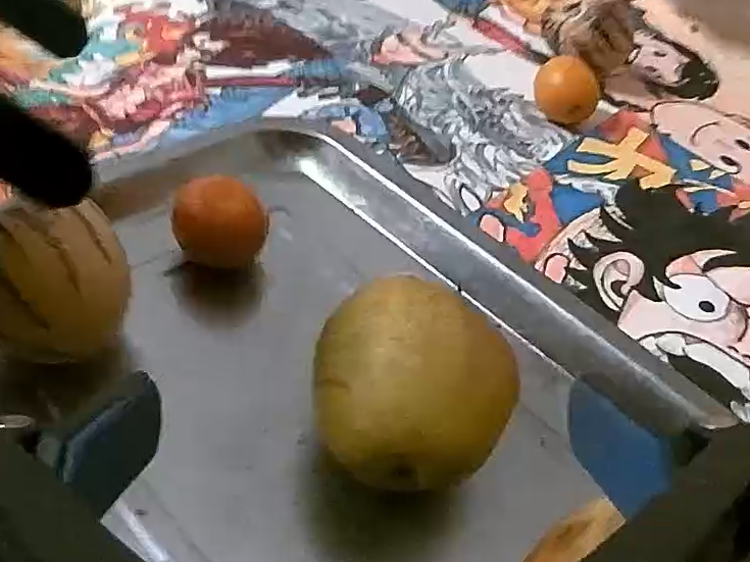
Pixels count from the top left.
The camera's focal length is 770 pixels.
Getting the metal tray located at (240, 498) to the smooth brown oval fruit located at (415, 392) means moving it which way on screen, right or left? right
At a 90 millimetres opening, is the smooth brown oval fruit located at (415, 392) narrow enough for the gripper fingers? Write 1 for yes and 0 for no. 1
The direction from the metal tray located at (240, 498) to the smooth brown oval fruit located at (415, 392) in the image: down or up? up
